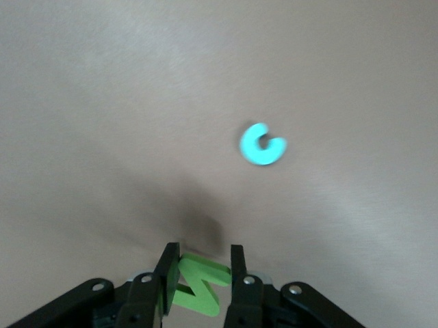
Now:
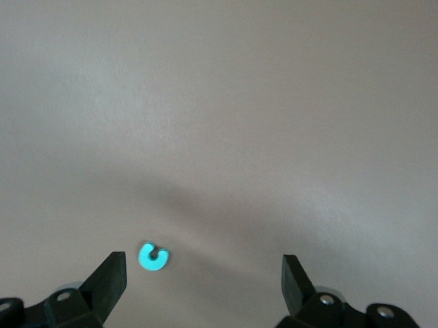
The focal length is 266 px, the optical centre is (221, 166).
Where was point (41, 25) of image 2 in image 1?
out of view
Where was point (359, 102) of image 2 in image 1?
out of view
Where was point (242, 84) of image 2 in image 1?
out of view
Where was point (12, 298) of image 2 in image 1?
on the gripper
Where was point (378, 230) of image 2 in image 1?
out of view
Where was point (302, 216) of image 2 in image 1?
out of view
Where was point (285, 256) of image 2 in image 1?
on the gripper
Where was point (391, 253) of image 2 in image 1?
out of view
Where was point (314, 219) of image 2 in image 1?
out of view
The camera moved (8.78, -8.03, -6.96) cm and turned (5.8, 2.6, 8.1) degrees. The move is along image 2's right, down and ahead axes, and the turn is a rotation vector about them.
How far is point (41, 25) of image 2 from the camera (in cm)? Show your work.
Match in image 1: out of view, so can't triangulate
Depth ~ 22.4 cm
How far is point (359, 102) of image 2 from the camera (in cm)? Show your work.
Match in image 1: out of view, so can't triangulate
Depth ~ 24.5 cm
